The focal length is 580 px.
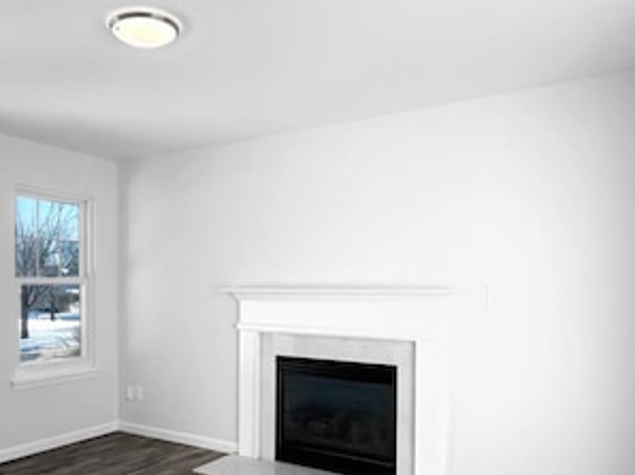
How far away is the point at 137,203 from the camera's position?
5166mm

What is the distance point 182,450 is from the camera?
14.5ft

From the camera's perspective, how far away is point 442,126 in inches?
153

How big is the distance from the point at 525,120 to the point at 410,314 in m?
1.31

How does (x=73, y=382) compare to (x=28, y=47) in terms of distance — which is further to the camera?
(x=73, y=382)

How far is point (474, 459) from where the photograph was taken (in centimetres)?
354

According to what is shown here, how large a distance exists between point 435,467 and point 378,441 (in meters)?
0.46

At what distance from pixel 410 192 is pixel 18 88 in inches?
97.5

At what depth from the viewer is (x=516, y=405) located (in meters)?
3.46

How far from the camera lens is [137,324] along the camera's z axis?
5.04 metres

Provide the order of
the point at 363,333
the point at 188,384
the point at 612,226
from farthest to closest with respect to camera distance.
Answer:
the point at 188,384 → the point at 363,333 → the point at 612,226

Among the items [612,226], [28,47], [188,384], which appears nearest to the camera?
[28,47]

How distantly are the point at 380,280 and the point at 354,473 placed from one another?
1.36 m

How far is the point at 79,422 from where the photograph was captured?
4646 millimetres

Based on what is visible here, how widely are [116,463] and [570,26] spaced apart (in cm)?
386

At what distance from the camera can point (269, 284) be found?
14.3ft

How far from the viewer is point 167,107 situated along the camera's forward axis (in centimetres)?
379

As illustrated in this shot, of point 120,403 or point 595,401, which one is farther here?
point 120,403

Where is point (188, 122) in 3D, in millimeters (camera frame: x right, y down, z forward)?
(-926, -778, 4135)

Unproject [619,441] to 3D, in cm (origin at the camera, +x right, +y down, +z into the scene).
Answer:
(159, 112, 319)

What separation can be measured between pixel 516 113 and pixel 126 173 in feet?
10.8

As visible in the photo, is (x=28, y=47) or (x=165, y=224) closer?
(x=28, y=47)

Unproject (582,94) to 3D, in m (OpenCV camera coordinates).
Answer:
(1.42, -0.74, 3.51)
